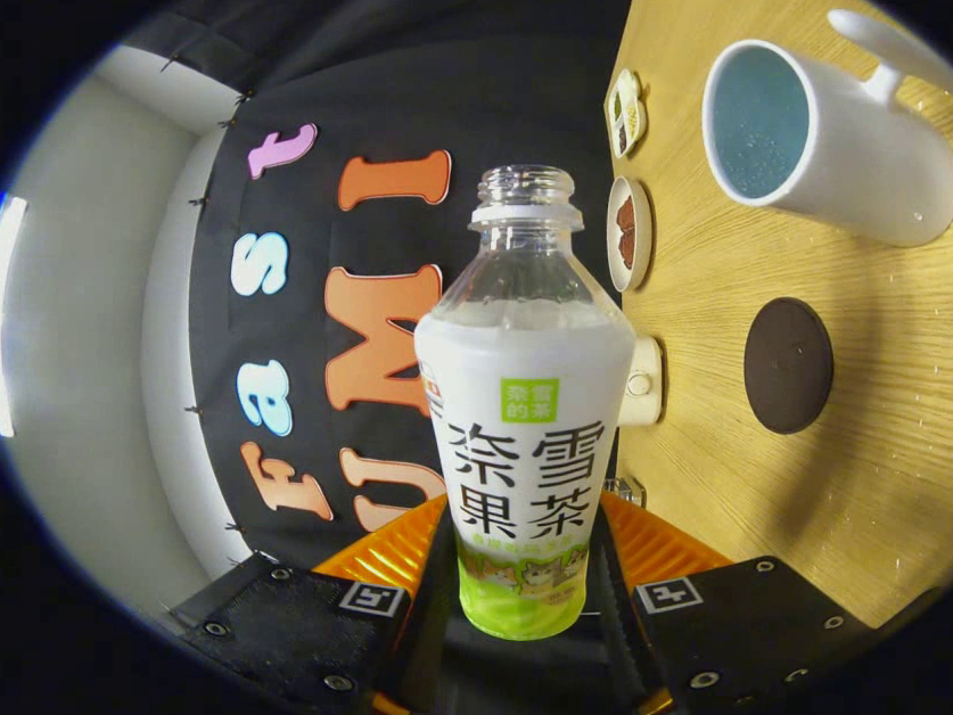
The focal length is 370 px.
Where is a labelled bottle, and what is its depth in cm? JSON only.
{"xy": [526, 335], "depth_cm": 7.7}
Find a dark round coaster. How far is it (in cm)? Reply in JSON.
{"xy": [789, 346], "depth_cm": 19.1}
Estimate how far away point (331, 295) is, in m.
0.772
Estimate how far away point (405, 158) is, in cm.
76.1
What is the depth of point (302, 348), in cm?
79.7
